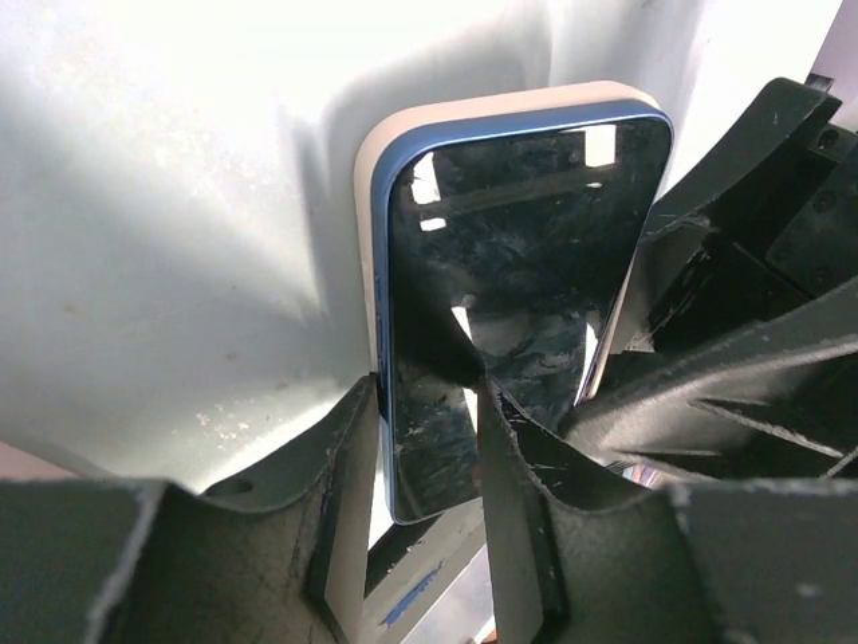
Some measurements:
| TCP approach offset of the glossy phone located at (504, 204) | 1.2 centimetres |
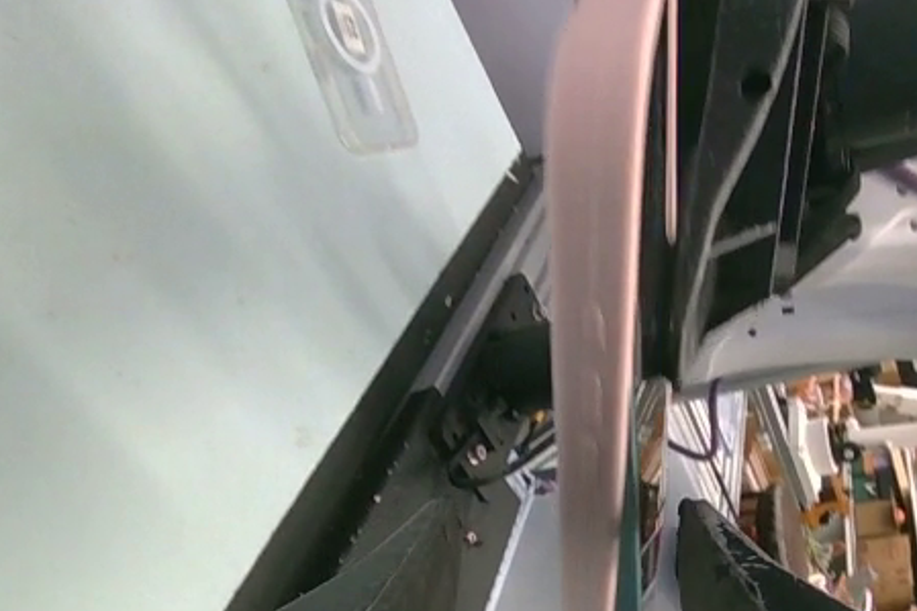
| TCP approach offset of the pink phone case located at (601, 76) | 1.3 centimetres |
